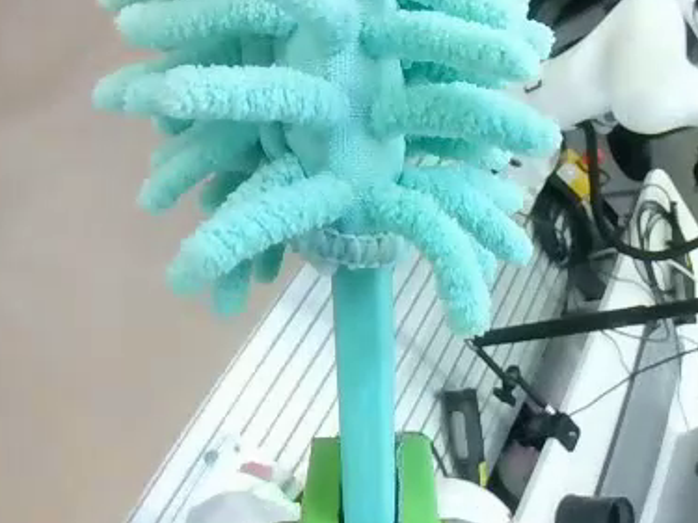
### In three-dimensional space, how far apart are the spot at pixel (356, 432) and the spot at pixel (302, 324), in m? A rough figure will do. Just the number.
0.61

### In three-dimensional space, how far apart are the spot at pixel (289, 291) and the spot at pixel (263, 421), in m? A rough figure will do. Just the number.
0.15

### In three-dimensional space, how far apart are the spot at pixel (229, 443) and the spot at pixel (60, 348), in m? A rough figure will do. Just the number.
0.23

### If I'm looking through this camera, how far away is the spot at pixel (60, 348), in m? A rough figure will do. Just the number.
0.57

### Of the two, the spot at pixel (263, 421) and the spot at pixel (62, 153), which is closest to the camera?
spot at pixel (62, 153)

### Which object has the greater depth, the spot at pixel (356, 432) or the spot at pixel (302, 324)?
spot at pixel (302, 324)

### The spot at pixel (229, 443) — depth, in m? A rough figure will do. Just the number.
0.72

### Tell me the distance from the camera to the spot at pixel (289, 291). Give it in m. A rough figure will do. Just the number.
0.71

